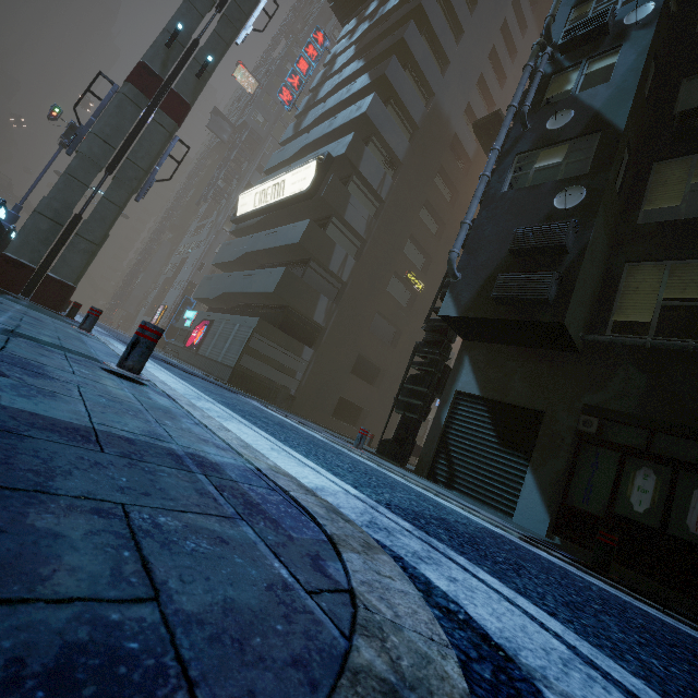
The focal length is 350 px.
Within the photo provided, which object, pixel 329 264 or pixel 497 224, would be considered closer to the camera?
pixel 497 224

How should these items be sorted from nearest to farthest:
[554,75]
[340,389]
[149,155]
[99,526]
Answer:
1. [99,526]
2. [554,75]
3. [149,155]
4. [340,389]

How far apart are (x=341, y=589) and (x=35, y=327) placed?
17.7 ft

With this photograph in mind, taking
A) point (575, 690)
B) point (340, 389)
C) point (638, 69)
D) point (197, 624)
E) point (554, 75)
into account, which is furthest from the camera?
point (340, 389)

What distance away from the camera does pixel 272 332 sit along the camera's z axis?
17.8m

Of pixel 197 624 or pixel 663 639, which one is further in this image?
pixel 663 639

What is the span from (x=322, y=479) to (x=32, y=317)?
237 inches

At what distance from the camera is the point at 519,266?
8.24 m

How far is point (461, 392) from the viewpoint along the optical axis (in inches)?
377

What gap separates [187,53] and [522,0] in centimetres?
3130

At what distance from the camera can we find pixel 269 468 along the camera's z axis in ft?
7.20

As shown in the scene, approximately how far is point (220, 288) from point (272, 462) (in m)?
22.6

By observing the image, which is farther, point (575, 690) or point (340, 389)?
point (340, 389)

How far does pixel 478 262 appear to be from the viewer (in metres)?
9.12

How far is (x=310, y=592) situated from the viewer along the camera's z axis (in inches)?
37.7

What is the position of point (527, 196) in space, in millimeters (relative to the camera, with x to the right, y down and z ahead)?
(4598, -3923, 9000)

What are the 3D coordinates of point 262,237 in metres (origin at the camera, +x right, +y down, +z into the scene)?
(-5.49, -7.07, 22.08)

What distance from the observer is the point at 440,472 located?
354 inches

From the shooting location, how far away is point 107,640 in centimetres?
54

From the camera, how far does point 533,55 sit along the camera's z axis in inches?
407

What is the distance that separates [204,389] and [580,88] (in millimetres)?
12448

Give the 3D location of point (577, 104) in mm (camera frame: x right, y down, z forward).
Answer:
(6061, -6495, 9258)

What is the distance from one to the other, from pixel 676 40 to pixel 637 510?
504 inches
